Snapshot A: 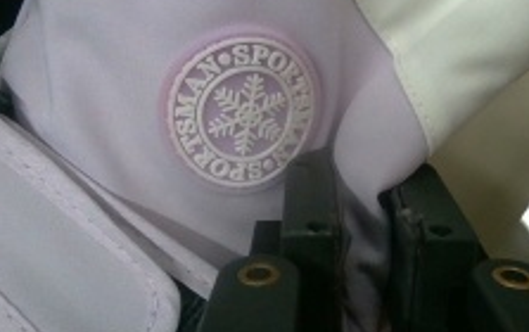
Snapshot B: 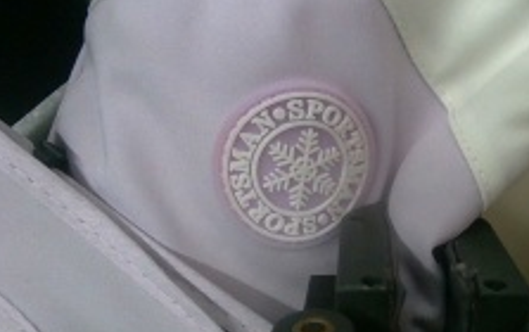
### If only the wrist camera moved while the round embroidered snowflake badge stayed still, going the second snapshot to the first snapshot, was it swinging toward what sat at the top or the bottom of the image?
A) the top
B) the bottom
B

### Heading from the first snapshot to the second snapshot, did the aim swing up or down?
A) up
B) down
A

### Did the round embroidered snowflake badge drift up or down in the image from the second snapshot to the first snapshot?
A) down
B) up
B

